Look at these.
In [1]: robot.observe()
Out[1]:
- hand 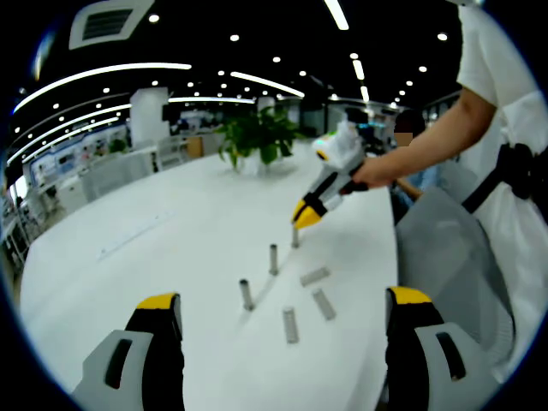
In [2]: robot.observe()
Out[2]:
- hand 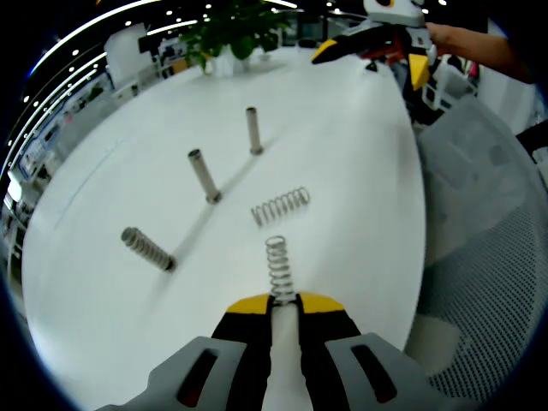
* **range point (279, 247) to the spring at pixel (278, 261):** 1.2 cm
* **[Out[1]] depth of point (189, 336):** 17.5 cm
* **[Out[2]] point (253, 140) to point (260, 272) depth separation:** 6.5 cm
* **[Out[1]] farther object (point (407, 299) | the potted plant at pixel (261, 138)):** the potted plant at pixel (261, 138)
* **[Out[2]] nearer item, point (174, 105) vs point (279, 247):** point (279, 247)
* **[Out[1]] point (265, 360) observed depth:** 15.8 cm
